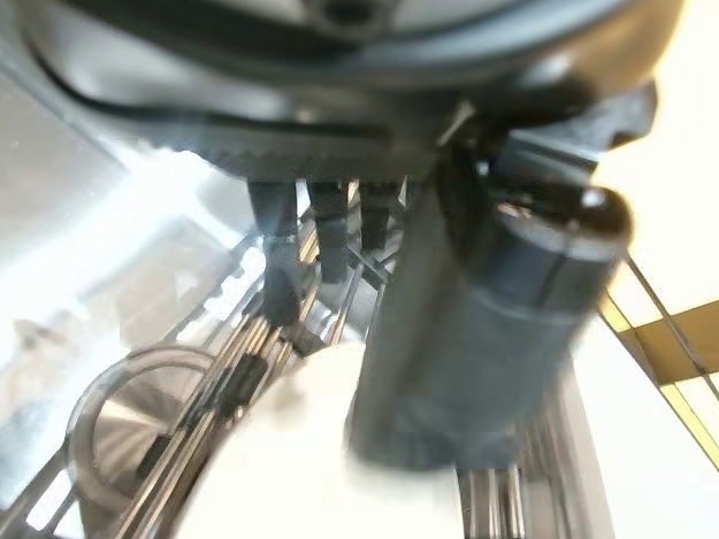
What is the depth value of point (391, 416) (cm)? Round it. 7 centimetres
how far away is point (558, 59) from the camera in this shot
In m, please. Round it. 0.04 metres
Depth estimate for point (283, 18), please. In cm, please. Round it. 4 centimetres
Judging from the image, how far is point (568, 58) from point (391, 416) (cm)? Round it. 6 centimetres
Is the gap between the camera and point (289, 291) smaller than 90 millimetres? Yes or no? no
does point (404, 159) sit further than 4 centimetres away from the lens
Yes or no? yes
